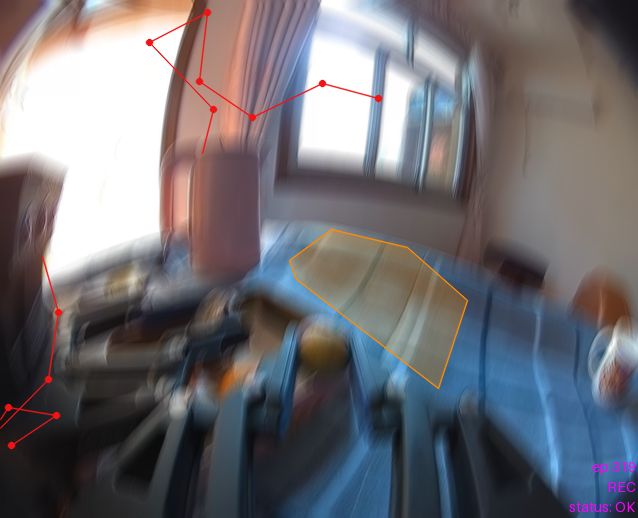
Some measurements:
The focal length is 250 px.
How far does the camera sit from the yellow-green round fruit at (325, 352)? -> 0.104 m
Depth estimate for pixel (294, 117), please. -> 1.008 m
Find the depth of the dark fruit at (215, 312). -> 0.136 m
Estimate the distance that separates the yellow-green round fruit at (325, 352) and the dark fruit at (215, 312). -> 0.074 m
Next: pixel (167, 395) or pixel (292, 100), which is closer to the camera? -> pixel (167, 395)
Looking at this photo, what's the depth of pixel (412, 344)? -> 0.276 m
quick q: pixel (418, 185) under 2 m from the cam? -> yes
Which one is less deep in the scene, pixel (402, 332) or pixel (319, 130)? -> pixel (402, 332)
